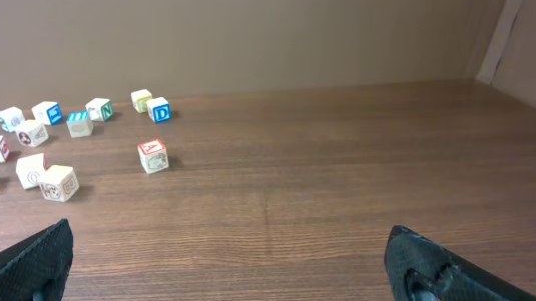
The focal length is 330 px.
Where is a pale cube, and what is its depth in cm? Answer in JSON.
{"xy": [59, 184], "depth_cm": 37.4}
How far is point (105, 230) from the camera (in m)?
0.34
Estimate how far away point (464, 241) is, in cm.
31.0
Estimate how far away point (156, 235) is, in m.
0.33
